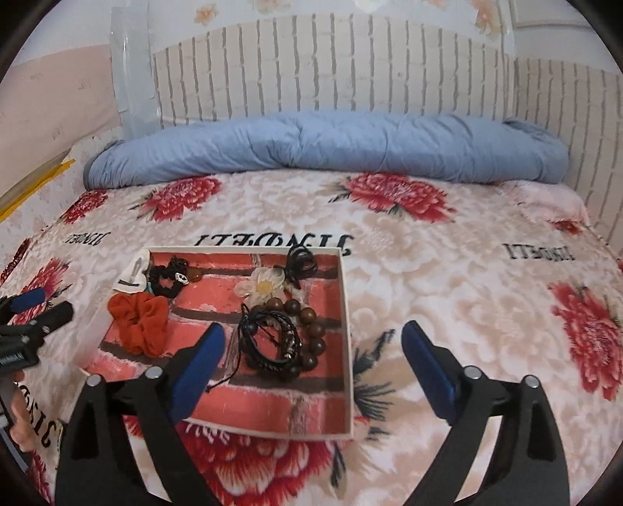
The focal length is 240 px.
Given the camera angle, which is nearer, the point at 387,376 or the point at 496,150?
the point at 387,376

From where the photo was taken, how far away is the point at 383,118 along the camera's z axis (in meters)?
0.682

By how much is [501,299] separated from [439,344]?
0.144m

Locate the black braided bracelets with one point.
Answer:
(269, 339)

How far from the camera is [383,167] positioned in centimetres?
63.0

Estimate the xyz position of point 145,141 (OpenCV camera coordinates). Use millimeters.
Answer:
(-670, -457, 710)

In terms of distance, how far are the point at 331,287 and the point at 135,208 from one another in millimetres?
624

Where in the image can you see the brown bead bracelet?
(312, 331)

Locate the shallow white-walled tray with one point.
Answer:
(342, 313)

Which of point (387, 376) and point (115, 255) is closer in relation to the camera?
point (387, 376)

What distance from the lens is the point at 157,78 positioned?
0.790 metres

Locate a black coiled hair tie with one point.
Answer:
(302,263)

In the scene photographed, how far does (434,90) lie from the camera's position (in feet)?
2.605

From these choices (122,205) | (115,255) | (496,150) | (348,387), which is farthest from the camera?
(122,205)

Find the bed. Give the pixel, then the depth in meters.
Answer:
(448,273), 0.316 meters

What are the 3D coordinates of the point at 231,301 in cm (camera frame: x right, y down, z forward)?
(-10.6, 6.0, 29.7)

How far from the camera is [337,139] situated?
24.65 inches

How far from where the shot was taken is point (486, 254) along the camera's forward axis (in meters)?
0.350

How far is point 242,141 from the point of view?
0.641 meters

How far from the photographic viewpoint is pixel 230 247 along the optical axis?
1.112 feet

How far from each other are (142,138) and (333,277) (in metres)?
1.002

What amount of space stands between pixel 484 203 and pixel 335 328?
0.558 meters

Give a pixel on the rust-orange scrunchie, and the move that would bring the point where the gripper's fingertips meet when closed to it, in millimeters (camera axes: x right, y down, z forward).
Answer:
(138, 317), offset (-216, 41, 104)
